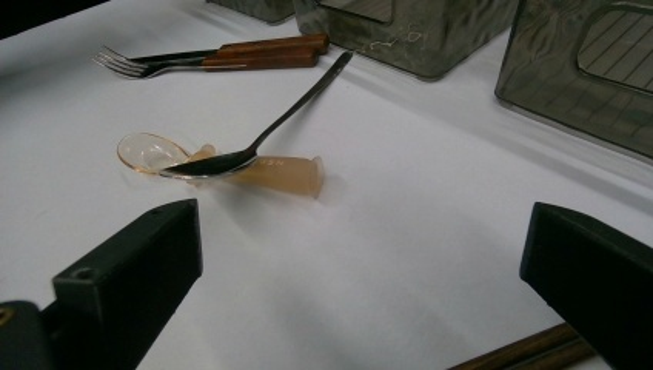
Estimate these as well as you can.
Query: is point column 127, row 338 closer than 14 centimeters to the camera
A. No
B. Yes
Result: B. Yes
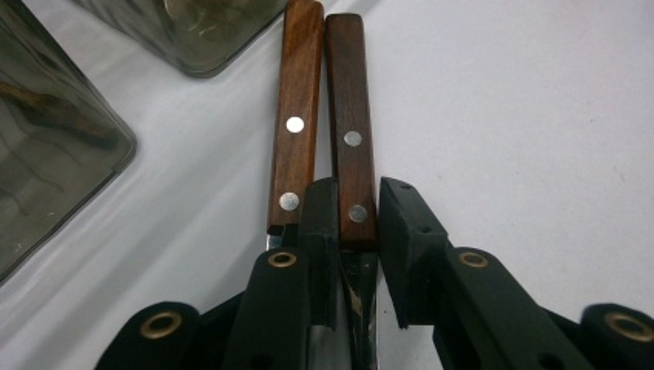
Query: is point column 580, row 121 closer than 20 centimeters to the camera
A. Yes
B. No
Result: A. Yes
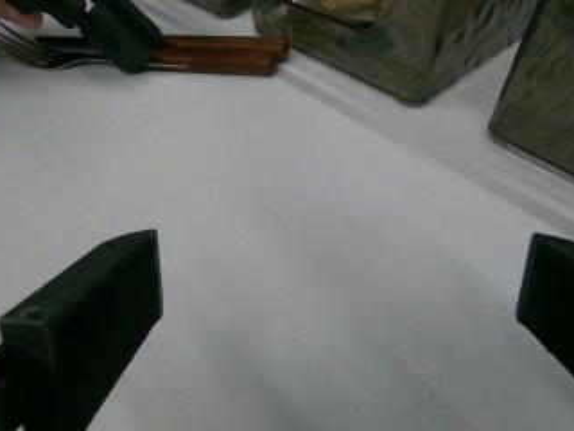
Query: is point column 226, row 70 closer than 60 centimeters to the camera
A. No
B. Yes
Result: B. Yes
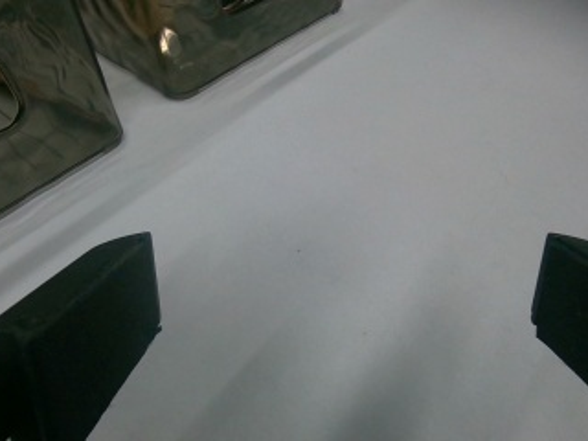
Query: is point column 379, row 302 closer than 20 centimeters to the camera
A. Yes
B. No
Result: A. Yes
